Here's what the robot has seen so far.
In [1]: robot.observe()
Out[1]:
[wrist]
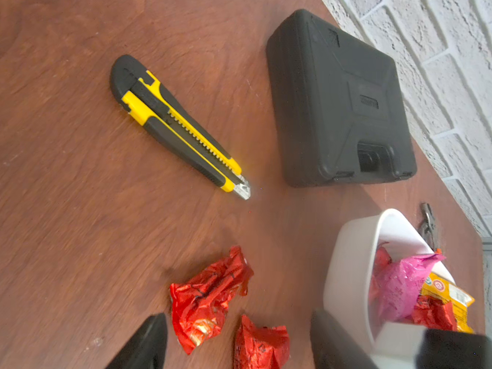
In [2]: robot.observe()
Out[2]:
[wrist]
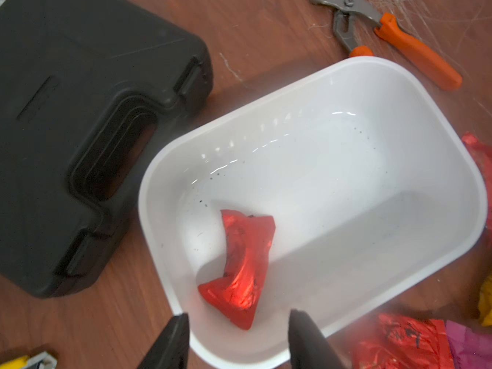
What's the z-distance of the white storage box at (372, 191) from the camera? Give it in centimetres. About 25.0 centimetres
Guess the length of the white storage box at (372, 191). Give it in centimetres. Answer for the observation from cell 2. About 25.3 centimetres
